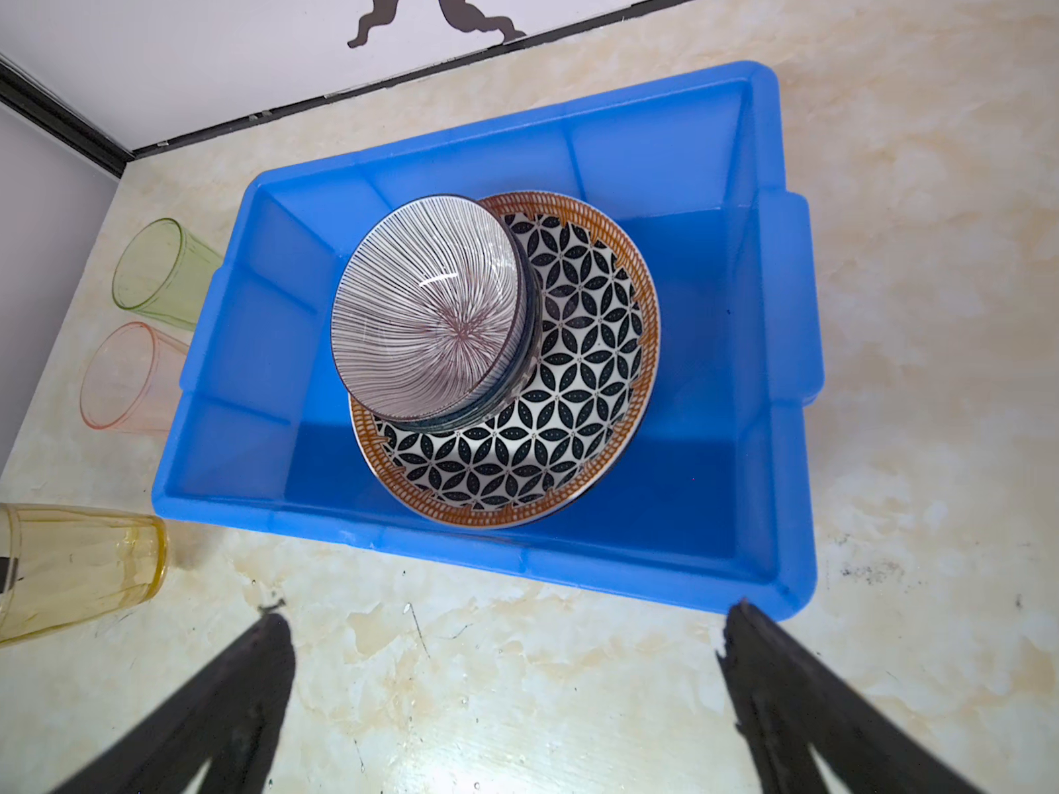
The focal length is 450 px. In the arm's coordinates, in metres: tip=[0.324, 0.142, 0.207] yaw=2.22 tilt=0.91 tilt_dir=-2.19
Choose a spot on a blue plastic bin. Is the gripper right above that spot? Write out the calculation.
Blue plastic bin: pixel (691, 530)
Where the gripper would land: (621, 592)
Offset right in the image ~ 0.043 m
Offset up in the image ~ 0.030 m
Image right, in the arm's axes = (cos(yaw), sin(yaw)) = (cos(2.22), sin(2.22)) = (-0.605, 0.797)
Image up, in the arm's axes = (-sin(yaw), cos(yaw)) = (-0.797, -0.605)
Move = offset right * image right + offset up * image up = 0.043 * (-0.605, 0.797) + 0.030 * (-0.797, -0.605) = (-0.050, 0.016) m
New position = tip + move = (0.324, 0.142) + (-0.050, 0.016) = (0.274, 0.158) m
Distance to move = sqrt((-0.050)**2 + 0.016**2) = 0.052 m
Lined up (within 0.02 m)? 0.052 >= 0.02, so no
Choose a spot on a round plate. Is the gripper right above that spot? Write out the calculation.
Round plate: pixel (492, 475)
Where the gripper would land: (621, 592)
Offset right in the image ~ -0.066 m
Offset up in the image ~ 0.062 m
Image right, in the arm's axes = (cos(yaw), sin(yaw)) = (cos(2.22), sin(2.22)) = (-0.605, 0.797)
Image up, in the arm's axes = (-sin(yaw), cos(yaw)) = (-0.797, -0.605)
Move = offset right * image right + offset up * image up = -0.066 * (-0.605, 0.797) + 0.062 * (-0.797, -0.605) = (-0.009, -0.090) m
New position = tip + move = (0.324, 0.142) + (-0.009, -0.090) = (0.315, 0.052) m
Distance to move = sqrt((-0.009)**2 + (-0.090)**2) = 0.090 m
Lined up (within 0.02 m)? 0.090 >= 0.02, so no
